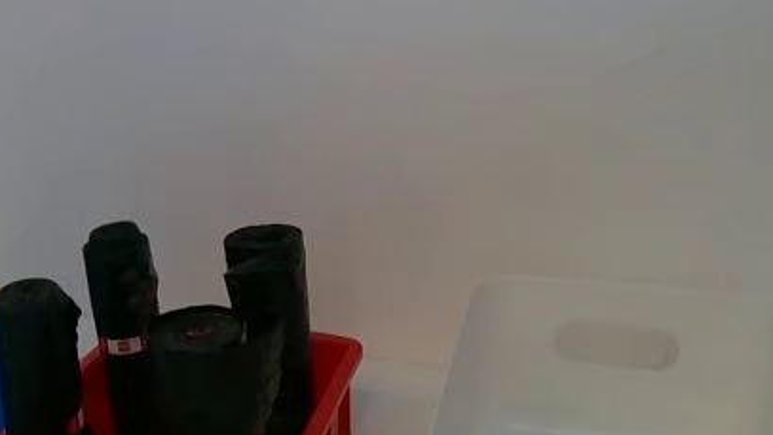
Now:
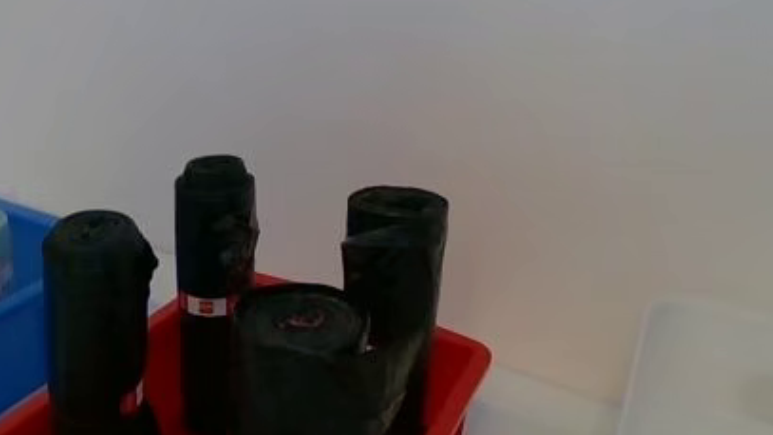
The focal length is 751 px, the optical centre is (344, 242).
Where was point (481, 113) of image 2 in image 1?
[327, 155]
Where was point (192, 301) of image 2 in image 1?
[112, 343]
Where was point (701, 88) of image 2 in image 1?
[487, 113]
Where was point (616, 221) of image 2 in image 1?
[447, 225]
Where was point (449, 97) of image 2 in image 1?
[299, 146]
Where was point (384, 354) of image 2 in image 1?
[257, 343]
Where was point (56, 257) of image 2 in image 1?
[0, 320]
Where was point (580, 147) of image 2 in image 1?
[408, 171]
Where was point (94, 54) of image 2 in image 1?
out of view
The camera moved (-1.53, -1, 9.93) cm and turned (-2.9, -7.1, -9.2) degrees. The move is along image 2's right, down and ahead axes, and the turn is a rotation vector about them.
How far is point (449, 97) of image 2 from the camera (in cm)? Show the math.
Same point in image 1: (299, 146)
Lens distortion: small
Without the rotation = (299, 146) rotated by (2.9, 7.1, 9.2) degrees = (411, 108)
Parallax in x = 411 - 449 = -38 px
Pixels from centre = 411 - 344 = 67 px
Depth = (focal length * move right - pixels from centre * move ahead) / parallax = (751 * (-1.53) - 67 * 9.93) / (-38) = (-1149.03 - 665.31) / (-38) = -1814.34 / (-38) = 47.7 cm
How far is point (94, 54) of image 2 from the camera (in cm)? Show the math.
Same point in image 1: out of view, so can't triangulate
Depth: about 59.4 cm
